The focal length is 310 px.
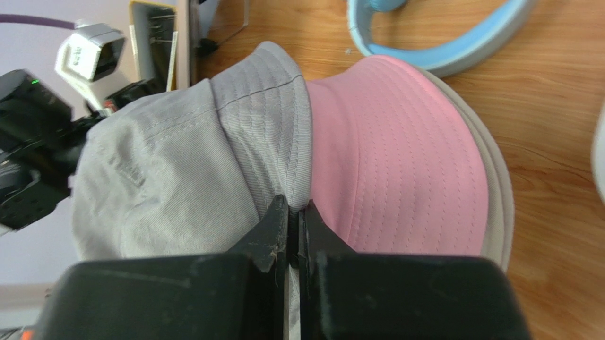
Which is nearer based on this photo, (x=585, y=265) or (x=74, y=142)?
(x=585, y=265)

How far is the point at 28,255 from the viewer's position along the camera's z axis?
696 mm

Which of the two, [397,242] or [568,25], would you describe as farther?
[568,25]

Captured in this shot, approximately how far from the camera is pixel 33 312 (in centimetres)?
44.8

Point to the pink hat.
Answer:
(398,163)

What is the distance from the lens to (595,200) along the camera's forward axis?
9.15 inches

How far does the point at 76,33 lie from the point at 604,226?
0.445 m

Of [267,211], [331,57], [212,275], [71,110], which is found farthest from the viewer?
[331,57]

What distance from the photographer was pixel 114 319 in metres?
0.030

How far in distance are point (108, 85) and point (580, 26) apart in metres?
0.421

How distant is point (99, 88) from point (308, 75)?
29.0cm

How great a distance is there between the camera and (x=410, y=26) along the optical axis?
0.368 metres

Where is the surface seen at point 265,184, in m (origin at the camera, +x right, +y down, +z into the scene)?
(-0.015, 0.007, 0.140)

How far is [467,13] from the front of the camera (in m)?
0.324

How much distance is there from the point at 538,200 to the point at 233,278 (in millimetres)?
306

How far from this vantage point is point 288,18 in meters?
0.537

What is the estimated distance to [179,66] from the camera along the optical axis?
1.569 feet

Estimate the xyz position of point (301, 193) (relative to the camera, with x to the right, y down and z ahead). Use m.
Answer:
(0.001, 0.010, 0.121)
